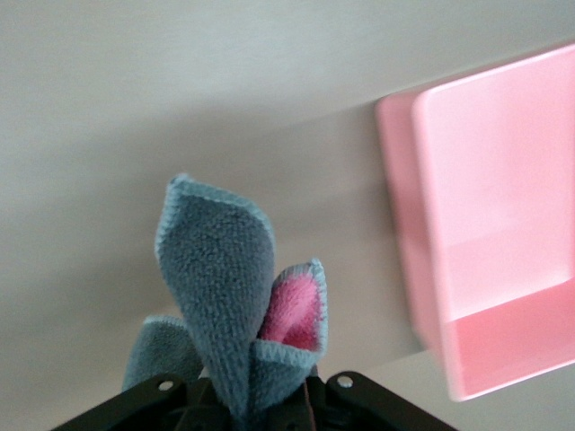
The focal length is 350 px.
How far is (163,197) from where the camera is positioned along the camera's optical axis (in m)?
0.328

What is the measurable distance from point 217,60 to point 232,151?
0.273ft

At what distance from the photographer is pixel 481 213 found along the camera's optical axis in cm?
40.2

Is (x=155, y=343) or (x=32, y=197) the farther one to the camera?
(x=32, y=197)

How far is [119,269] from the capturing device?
366 mm

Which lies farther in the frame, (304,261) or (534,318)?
(534,318)

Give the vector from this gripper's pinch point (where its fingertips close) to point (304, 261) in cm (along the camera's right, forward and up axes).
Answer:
(2.7, 23.2, 0.9)

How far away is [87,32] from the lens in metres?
0.292

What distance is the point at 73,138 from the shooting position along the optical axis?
1.041ft

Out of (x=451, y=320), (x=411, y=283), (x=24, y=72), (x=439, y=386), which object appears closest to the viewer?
(x=24, y=72)

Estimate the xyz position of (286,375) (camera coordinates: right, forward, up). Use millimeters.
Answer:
(-1, 99, -46)

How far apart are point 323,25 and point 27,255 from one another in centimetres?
36.6

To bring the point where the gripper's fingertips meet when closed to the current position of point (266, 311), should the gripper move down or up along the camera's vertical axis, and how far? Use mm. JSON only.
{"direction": "up", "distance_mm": 28}

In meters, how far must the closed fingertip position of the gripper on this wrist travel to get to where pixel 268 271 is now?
0.059

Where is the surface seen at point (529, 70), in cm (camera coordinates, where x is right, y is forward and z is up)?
(25.0, 35.8, 15.2)

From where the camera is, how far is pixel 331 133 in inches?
13.86

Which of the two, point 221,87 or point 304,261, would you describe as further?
point 304,261

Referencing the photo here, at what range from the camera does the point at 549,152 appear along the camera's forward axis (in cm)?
39.2

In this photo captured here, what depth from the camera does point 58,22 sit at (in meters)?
0.287

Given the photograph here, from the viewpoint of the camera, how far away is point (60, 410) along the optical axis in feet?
1.345

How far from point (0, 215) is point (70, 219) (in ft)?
0.202

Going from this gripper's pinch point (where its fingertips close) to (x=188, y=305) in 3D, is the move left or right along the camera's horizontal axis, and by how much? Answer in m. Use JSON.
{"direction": "left", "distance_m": 0.020}

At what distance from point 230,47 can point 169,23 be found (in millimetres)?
55

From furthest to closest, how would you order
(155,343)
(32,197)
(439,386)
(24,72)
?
(439,386)
(32,197)
(24,72)
(155,343)

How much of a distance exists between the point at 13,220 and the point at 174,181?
12.00 inches

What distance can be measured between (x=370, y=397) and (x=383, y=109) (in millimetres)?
283

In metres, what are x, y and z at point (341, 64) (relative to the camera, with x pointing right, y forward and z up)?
(0.050, 0.332, 0.146)
